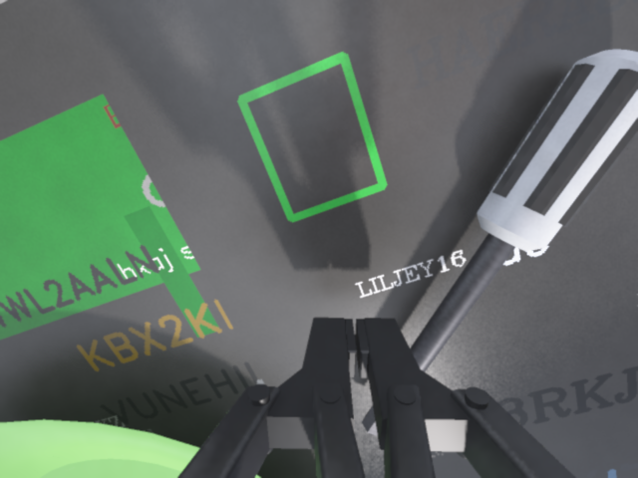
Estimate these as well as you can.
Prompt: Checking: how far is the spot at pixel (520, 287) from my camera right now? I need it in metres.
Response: Close to 0.107 m.

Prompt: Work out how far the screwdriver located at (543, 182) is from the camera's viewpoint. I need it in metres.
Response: It's about 0.076 m away.

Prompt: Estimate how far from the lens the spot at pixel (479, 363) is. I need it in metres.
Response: The camera is 0.119 m from the spot at pixel (479, 363).

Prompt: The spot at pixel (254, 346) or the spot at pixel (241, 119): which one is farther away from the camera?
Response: The spot at pixel (254, 346) is further away.

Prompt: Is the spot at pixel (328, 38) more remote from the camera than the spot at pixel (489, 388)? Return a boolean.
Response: False

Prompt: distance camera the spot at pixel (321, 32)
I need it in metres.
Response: It's roughly 0.082 m from the lens.

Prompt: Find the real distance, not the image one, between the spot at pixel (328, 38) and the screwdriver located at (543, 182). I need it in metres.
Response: Around 0.066 m.

